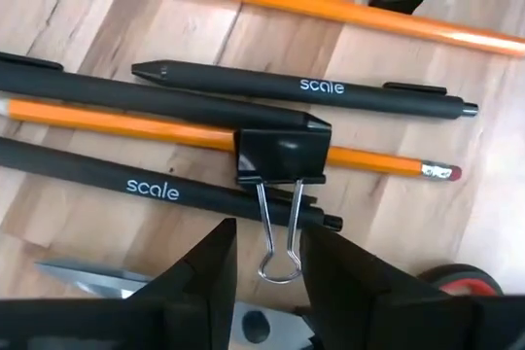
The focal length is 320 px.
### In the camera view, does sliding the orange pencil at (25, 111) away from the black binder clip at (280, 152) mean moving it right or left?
Left

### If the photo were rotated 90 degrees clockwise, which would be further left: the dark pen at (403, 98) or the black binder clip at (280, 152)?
The black binder clip

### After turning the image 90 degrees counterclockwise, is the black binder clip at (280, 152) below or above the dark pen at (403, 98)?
Below

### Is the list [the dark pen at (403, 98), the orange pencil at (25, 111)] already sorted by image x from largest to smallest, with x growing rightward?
Yes

